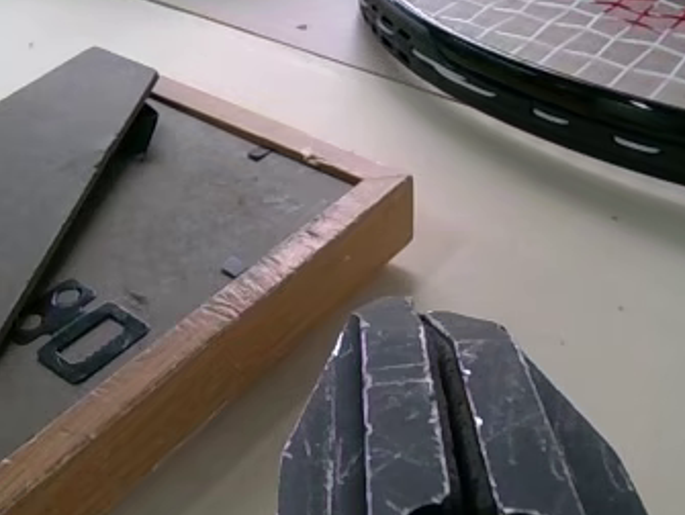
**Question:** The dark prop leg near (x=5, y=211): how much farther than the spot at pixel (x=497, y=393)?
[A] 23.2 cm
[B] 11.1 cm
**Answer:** B

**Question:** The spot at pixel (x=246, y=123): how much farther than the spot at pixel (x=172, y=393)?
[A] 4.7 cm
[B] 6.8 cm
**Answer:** B

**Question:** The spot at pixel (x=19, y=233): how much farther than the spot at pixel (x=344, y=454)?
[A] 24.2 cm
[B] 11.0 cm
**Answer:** B

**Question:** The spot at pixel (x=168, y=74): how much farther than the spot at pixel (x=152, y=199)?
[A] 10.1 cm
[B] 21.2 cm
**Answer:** A

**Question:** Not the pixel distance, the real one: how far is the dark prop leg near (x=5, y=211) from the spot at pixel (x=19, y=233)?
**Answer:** 1.1 cm

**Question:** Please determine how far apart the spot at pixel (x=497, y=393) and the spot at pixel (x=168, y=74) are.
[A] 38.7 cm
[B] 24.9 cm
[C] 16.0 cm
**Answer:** B

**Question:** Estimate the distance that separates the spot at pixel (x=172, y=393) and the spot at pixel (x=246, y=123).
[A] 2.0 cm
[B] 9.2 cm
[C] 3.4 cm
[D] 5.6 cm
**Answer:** B

